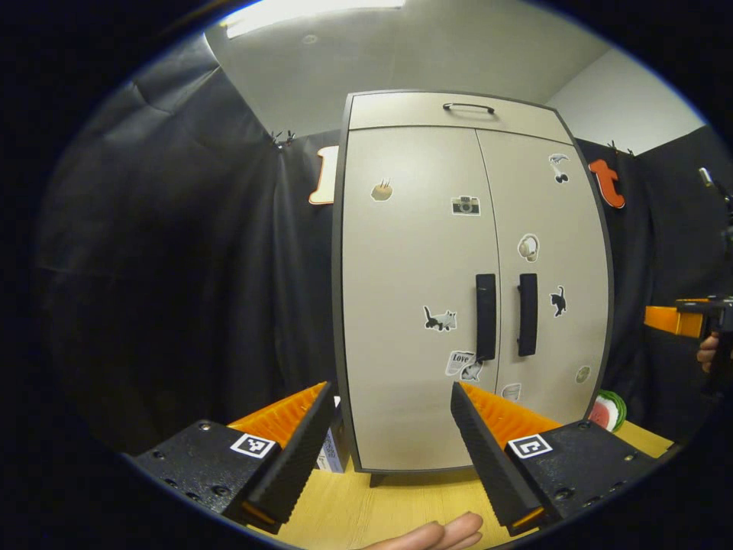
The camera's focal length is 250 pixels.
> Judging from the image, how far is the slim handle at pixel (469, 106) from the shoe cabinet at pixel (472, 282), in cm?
43.3 cm.
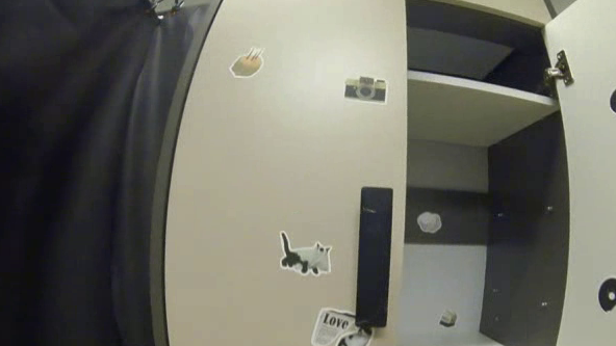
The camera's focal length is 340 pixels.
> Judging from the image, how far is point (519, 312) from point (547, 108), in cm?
37.7 cm.
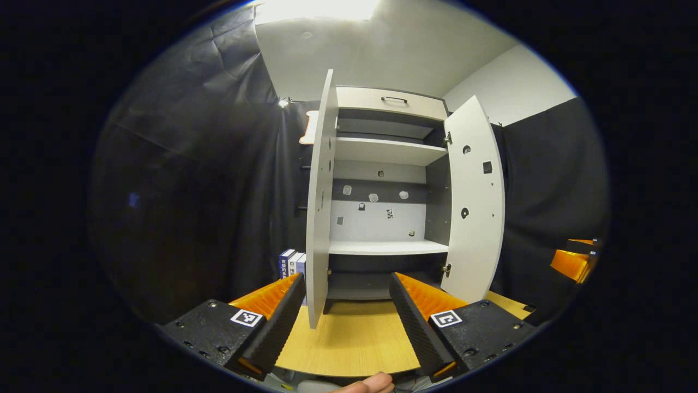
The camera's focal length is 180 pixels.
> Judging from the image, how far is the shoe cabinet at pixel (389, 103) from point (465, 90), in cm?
222.5 cm.
